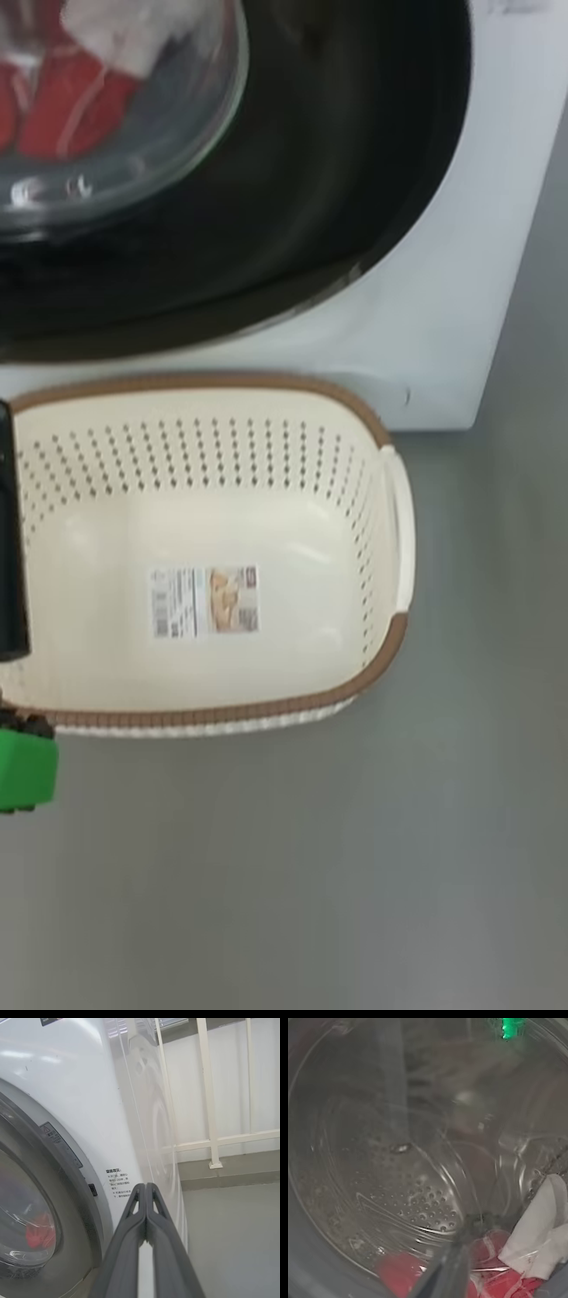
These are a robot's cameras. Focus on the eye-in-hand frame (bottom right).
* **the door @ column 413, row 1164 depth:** 0.443 m
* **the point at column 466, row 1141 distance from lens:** 0.429 m
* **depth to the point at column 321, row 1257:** 0.438 m
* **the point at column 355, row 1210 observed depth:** 0.459 m
